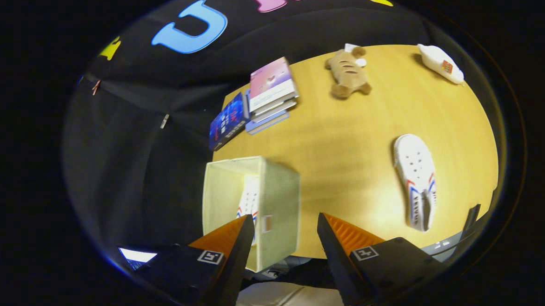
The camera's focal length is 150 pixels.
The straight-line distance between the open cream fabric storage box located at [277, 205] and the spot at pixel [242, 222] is 171 millimeters.
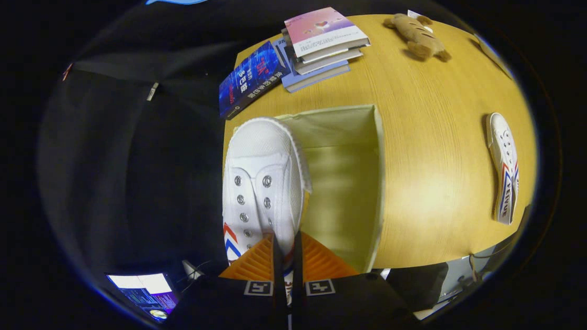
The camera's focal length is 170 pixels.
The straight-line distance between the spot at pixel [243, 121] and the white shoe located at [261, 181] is 409 millimeters.
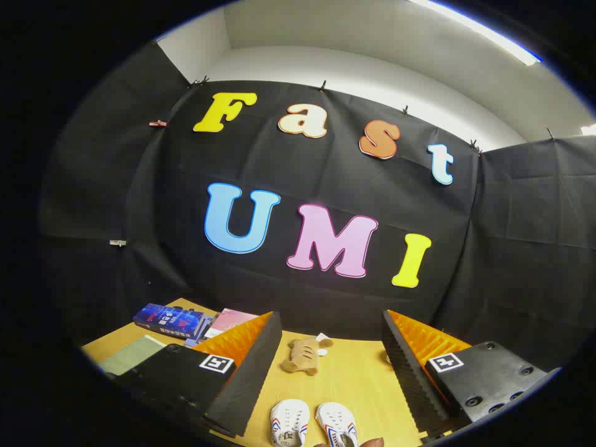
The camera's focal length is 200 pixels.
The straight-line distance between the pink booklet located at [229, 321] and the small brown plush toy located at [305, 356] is 302 millimeters.
